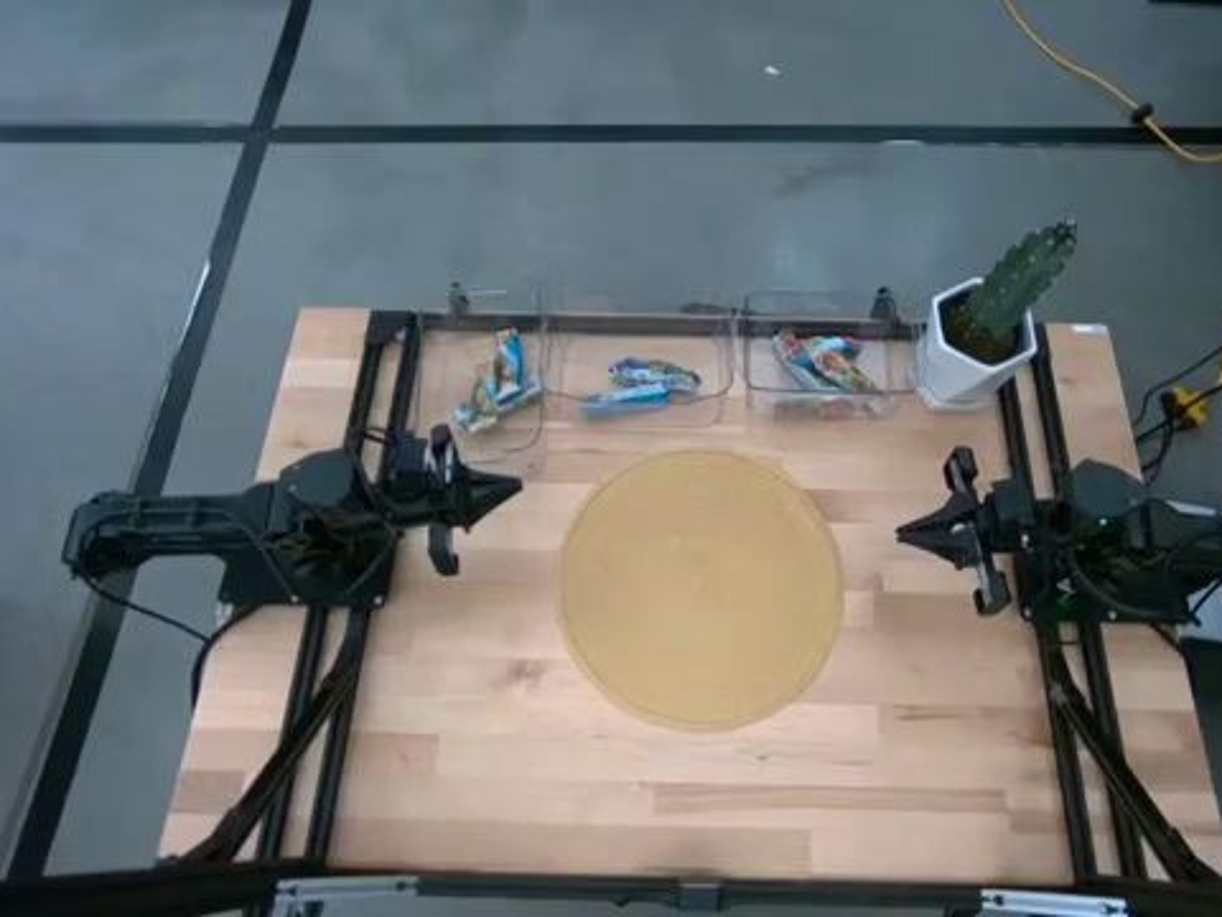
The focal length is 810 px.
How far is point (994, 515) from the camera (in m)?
0.861
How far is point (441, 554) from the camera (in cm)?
82.3
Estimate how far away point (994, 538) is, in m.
0.858
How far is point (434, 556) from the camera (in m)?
0.824
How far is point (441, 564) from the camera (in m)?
0.835
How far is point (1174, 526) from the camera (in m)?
0.862
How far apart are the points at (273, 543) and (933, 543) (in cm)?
70.4
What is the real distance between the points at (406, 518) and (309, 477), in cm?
11.1
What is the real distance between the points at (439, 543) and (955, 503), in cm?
54.4
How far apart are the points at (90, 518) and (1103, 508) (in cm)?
108.4
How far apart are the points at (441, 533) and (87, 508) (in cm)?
43.5
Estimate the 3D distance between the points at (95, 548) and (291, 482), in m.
0.274
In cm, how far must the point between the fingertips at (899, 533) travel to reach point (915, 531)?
2.1
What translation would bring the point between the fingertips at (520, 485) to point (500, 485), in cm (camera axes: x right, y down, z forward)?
-2.0, 0.0, -1.1
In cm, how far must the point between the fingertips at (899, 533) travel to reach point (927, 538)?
3.0
